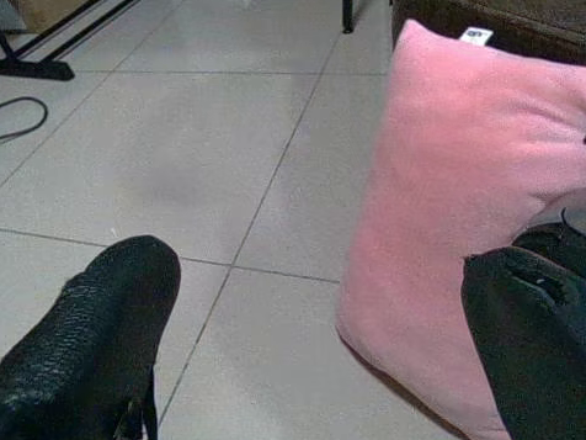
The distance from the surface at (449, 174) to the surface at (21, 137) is 982 mm.
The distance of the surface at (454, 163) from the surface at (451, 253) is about 80 mm.
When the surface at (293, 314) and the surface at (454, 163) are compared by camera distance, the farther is the surface at (293, 314).
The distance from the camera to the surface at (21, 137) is 1081 mm.
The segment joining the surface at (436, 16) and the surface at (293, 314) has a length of 403 mm.
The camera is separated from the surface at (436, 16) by 518 mm.
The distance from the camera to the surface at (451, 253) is 452 mm.
